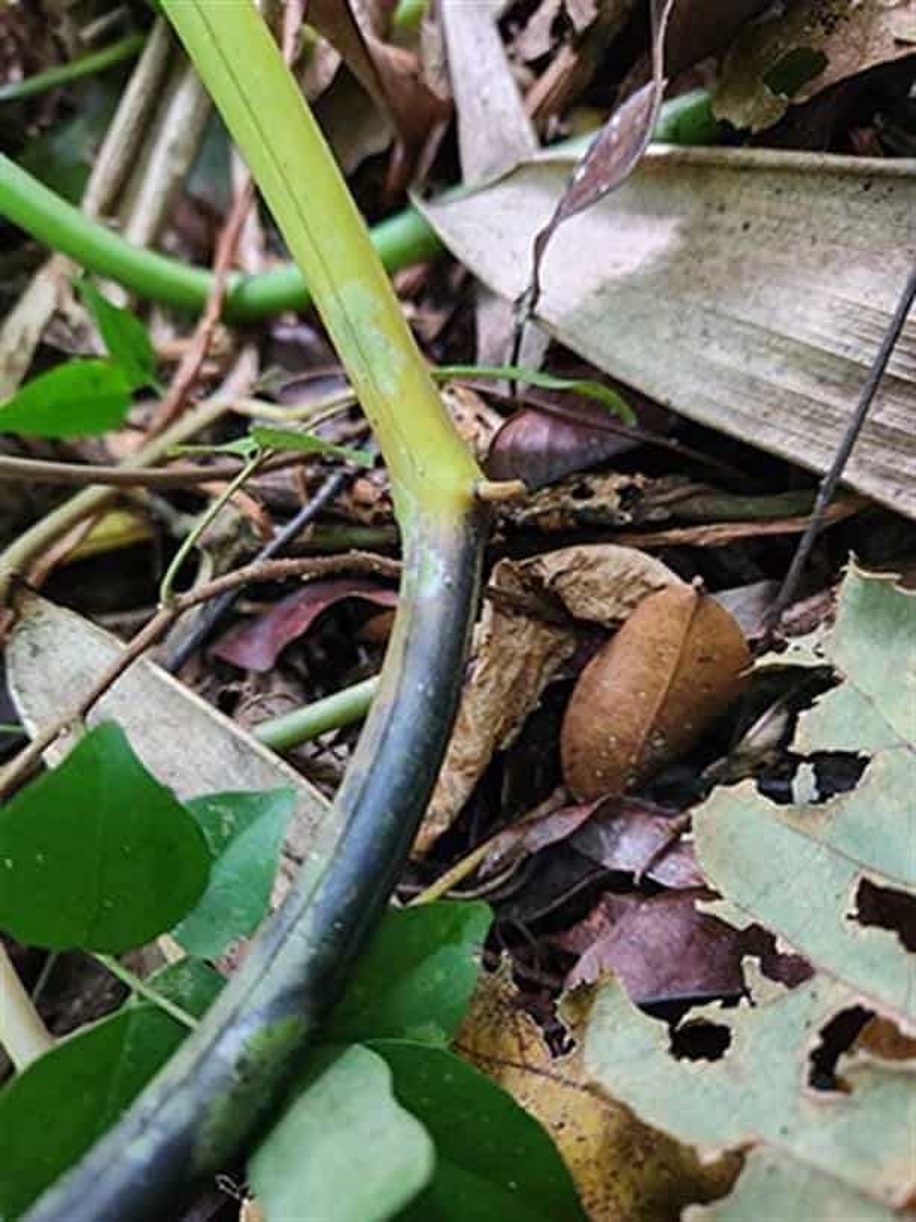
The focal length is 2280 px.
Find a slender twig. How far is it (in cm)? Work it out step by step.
Pixel: (209, 312)
Edge pixels: (155, 434), (251, 181)
Apparent size = √((251 − 155)² + (434 − 181)²) = 271 px
Physical size ≈ 7.8 cm
Distance = focal length × physical size / apparent size = 2280 × 7.8 / 271 = 65.6 cm
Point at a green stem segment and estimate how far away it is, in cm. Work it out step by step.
Pixel: (318, 716)
Edge pixels: (258, 740), (378, 690)
Apparent size = √((378 − 258)² + (740 − 690)²) = 130 px
Physical size ≈ 3.1 cm
Distance = focal length × physical size / apparent size = 2280 × 3.1 / 130 = 54.4 cm
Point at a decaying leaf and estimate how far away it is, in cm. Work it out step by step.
Pixel: (530, 652)
Edge pixels: (416, 849), (607, 545)
Apparent size = √((607 − 416)² + (849 − 545)²) = 359 px
Physical size ≈ 8.6 cm
Distance = focal length × physical size / apparent size = 2280 × 8.6 / 359 = 54.6 cm
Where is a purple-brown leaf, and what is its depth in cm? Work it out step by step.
Pixel: (293, 619)
Edge pixels: (217, 657), (375, 582)
Apparent size = √((375 − 217)² + (657 − 582)²) = 175 px
Physical size ≈ 4.4 cm
Distance = focal length × physical size / apparent size = 2280 × 4.4 / 175 = 57.3 cm
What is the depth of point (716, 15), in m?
0.573
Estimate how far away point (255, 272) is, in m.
0.684
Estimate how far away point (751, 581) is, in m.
0.559
